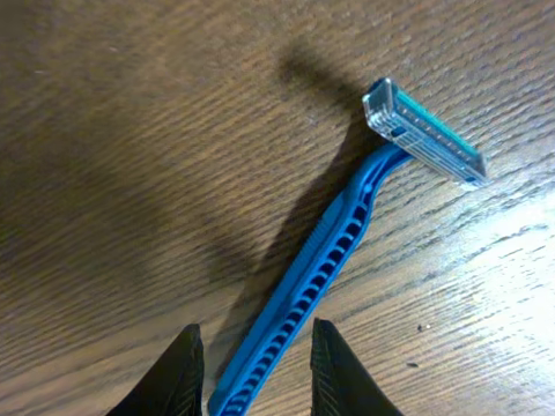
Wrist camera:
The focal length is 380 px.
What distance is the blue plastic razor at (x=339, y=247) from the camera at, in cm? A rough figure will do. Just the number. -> 11
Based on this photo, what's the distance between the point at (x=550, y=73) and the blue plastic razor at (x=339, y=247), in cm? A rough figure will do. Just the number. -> 7
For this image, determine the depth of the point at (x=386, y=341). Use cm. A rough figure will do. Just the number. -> 13
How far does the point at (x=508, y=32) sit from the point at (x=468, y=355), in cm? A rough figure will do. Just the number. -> 10
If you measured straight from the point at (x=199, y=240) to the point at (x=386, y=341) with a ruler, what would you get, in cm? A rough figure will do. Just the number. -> 7
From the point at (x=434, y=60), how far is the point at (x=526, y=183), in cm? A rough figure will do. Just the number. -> 4
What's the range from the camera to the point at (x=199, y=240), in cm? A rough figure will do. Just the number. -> 12
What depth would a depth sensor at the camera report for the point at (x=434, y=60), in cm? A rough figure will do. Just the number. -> 11
